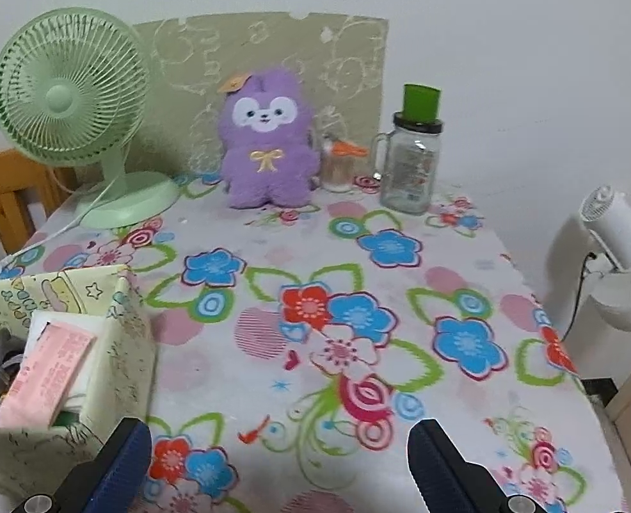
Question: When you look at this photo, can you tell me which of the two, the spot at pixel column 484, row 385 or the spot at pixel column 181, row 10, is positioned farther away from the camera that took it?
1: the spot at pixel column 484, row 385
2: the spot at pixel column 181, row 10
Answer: 2

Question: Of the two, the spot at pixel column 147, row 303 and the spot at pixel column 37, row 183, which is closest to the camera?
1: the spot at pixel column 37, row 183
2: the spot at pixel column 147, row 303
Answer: 2

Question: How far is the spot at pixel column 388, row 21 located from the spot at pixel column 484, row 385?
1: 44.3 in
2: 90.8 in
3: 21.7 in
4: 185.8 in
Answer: 3

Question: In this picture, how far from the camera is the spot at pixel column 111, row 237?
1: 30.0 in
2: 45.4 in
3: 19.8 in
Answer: 3

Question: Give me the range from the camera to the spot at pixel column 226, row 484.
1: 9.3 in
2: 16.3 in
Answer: 1

